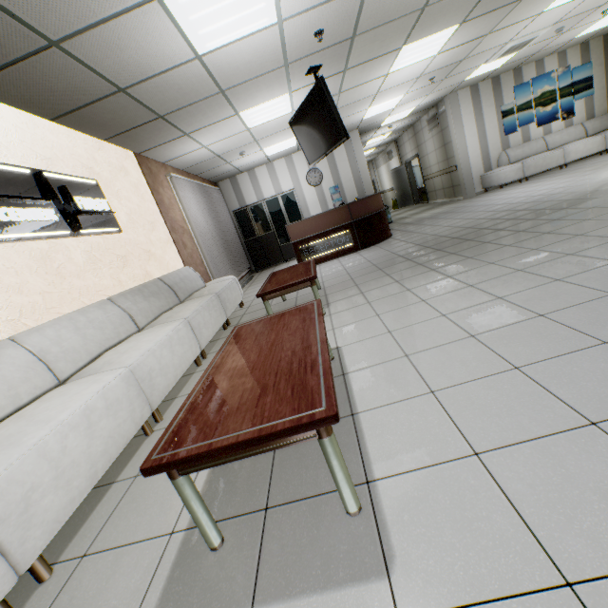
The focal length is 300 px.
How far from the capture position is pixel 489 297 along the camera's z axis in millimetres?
2762

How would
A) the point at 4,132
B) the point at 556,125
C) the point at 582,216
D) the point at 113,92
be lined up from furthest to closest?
the point at 556,125
the point at 582,216
the point at 113,92
the point at 4,132

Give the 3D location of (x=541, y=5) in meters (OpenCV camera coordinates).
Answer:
(4.25, -5.34, 5.43)

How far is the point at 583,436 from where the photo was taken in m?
1.26

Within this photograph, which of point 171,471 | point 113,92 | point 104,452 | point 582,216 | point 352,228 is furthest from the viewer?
point 352,228

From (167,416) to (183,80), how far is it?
400 centimetres

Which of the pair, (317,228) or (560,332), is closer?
(560,332)

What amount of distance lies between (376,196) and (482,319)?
5960 mm

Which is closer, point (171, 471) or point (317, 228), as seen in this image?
point (171, 471)

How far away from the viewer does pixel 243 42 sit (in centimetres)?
352

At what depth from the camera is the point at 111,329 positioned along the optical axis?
3.22m

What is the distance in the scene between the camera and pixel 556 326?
2.03m

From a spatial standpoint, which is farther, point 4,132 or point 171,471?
point 4,132

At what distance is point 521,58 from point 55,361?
1238 cm

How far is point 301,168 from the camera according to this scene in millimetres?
10273

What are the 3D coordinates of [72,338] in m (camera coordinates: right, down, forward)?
(-2.10, 0.32, 2.76)

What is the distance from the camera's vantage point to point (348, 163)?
1021cm

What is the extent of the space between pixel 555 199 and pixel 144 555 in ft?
24.8

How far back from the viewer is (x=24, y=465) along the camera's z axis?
59.3 inches

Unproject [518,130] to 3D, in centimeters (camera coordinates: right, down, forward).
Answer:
(696, -563, 988)

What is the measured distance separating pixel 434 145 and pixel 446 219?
5.65m

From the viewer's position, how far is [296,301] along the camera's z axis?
5004 mm

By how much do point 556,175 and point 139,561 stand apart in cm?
1173
